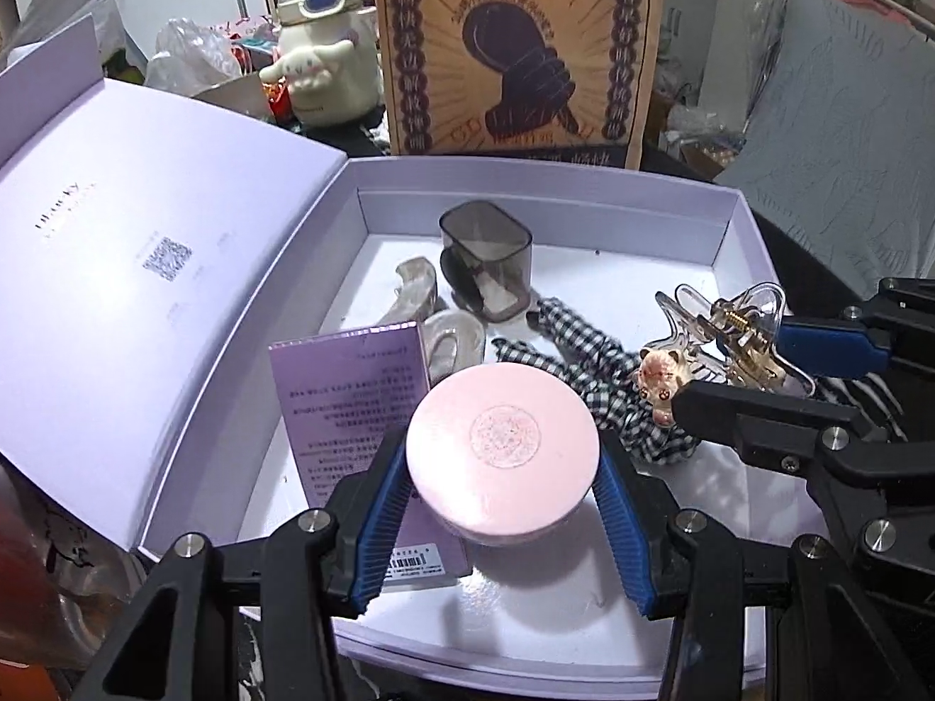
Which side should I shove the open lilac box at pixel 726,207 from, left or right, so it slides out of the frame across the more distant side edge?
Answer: Right.
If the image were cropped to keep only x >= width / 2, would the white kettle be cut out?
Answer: Yes.
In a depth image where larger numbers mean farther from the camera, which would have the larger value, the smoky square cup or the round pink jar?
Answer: The smoky square cup.
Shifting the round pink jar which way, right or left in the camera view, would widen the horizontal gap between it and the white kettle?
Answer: Right.
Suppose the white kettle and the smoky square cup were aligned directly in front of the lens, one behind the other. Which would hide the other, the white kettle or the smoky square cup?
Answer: The smoky square cup.
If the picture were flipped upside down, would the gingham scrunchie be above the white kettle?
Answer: Yes.
